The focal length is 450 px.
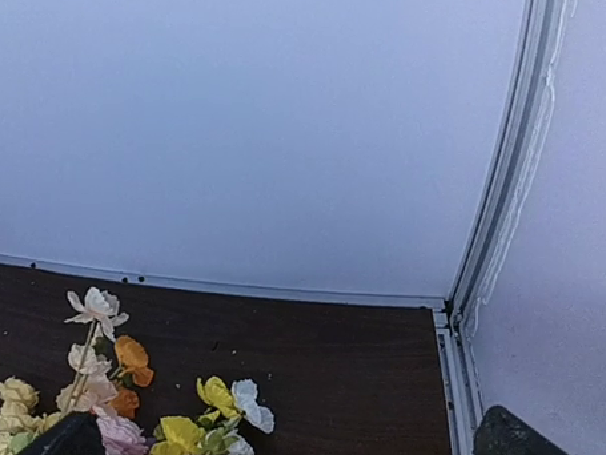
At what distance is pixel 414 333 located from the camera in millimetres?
602

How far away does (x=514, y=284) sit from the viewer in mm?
508

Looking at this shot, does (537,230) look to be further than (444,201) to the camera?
No

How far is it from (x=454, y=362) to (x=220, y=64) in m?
0.48

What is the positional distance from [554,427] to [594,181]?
9.17 inches

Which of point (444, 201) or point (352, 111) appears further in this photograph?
point (444, 201)

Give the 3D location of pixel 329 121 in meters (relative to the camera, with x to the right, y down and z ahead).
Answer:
(0.031, -0.119, 0.502)

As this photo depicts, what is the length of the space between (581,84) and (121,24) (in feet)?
1.59

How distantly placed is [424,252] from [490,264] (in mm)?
94

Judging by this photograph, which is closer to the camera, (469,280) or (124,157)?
(124,157)

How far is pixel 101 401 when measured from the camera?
1.314 ft

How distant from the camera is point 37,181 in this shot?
0.58 meters

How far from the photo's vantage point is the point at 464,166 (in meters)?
0.52

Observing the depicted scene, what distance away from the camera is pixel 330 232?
59.6 centimetres

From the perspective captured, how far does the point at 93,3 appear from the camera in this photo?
425 millimetres

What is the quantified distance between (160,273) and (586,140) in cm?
59.0

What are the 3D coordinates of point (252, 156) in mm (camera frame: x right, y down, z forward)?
(-60, -85, 535)

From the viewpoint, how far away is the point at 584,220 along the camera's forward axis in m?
0.36

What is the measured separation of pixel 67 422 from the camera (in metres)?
0.08

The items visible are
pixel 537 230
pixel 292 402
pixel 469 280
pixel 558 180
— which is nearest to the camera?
pixel 558 180

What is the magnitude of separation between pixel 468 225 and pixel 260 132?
29.6 cm

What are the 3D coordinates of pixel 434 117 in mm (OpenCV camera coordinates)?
(151, -123, 489)

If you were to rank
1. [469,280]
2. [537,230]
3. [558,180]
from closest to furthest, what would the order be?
[558,180] → [537,230] → [469,280]
